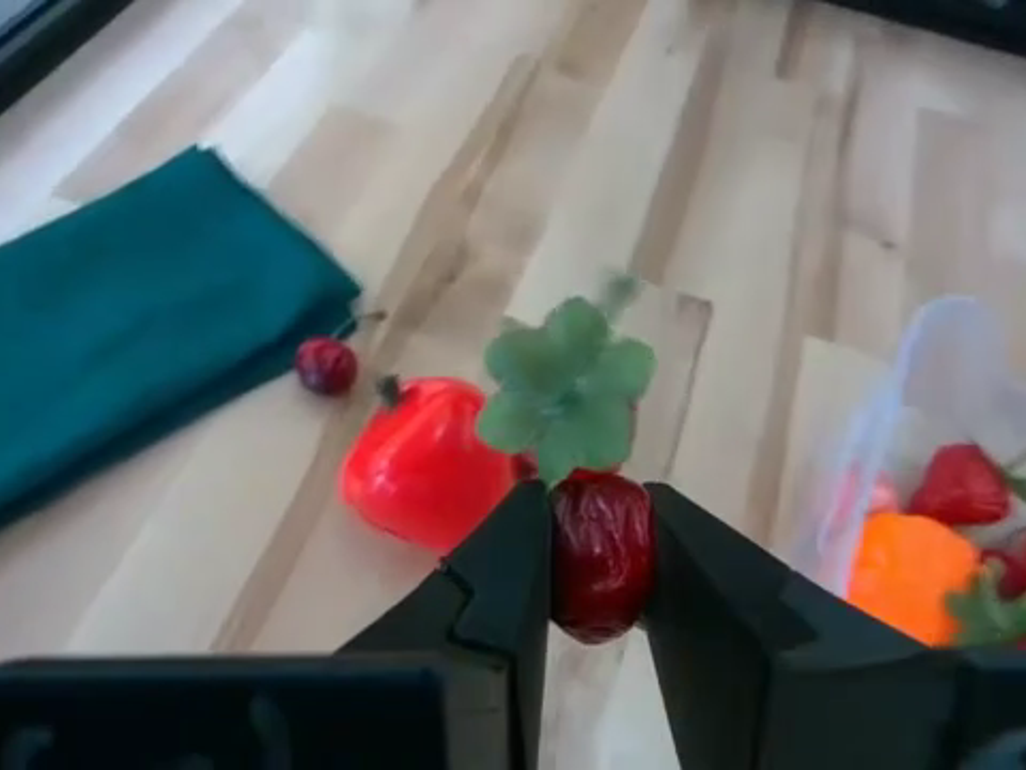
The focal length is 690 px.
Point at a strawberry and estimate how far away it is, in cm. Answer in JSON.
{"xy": [971, 484], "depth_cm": 25.9}
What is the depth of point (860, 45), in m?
0.437
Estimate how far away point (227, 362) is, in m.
0.268
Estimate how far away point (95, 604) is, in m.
0.231
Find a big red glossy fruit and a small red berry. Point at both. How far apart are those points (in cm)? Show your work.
Big red glossy fruit: at (599, 503), depth ≈ 9.5 cm
Small red berry: at (323, 360), depth ≈ 26.5 cm
Offset across the image ≈ 9.2 cm
Depth offset = 26.5 - 9.5 = 17.0 cm
Straight-line distance = √(offset across the image² + depth offset²) = √(9.2² + 17.0²) = 19.3 cm
